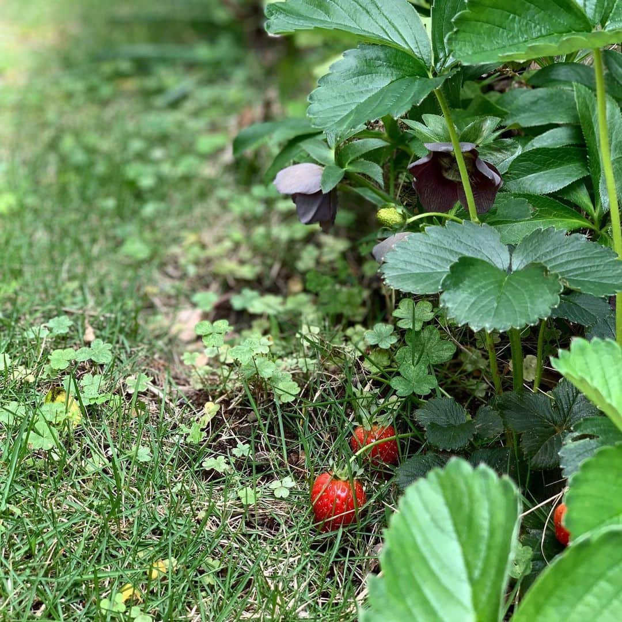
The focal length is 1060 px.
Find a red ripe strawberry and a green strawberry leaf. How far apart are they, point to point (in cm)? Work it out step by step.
Red ripe strawberry: at (336, 500), depth ~ 58.3 cm
Green strawberry leaf: at (368, 88), depth ~ 57.2 cm
Gap in the image plane ~ 22.5 cm
Depth gap = 58.3 - 57.2 = 1.1 cm
Straight-line distance = sqrt(gap in the image plane**2 + depth gap**2) = sqrt(22.5**2 + 1.1**2) = 22.5 cm
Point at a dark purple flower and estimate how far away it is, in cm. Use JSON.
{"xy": [449, 181], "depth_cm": 60.8}
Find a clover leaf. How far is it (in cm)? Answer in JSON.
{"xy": [413, 380], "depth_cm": 62.4}
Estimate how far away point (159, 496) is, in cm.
58.8
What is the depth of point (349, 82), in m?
0.575
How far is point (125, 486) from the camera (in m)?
0.593
